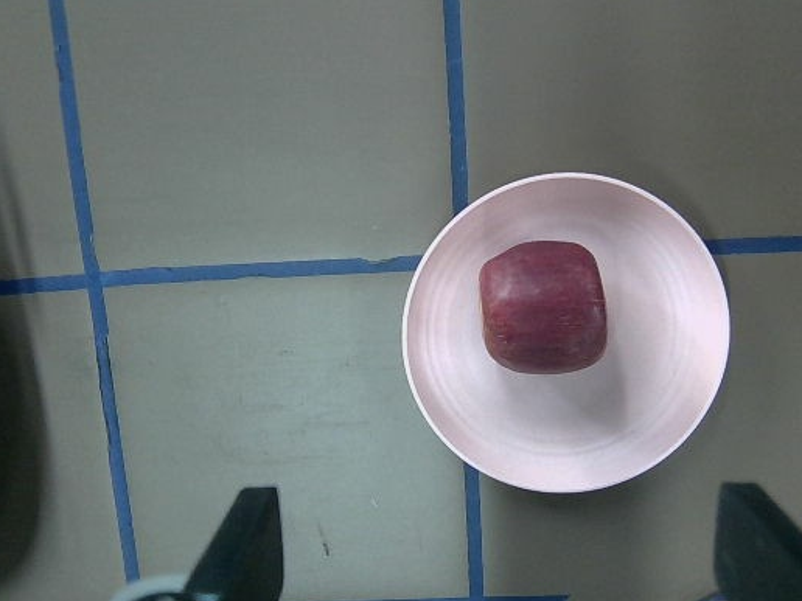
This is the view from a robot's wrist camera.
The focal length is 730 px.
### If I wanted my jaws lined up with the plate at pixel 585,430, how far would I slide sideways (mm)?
right 72 mm

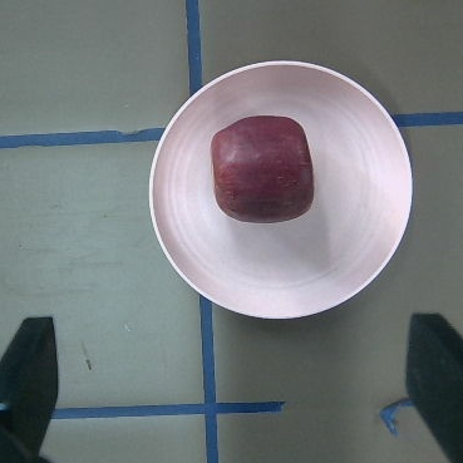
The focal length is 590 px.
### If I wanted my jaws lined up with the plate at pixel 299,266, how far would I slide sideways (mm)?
right 70 mm

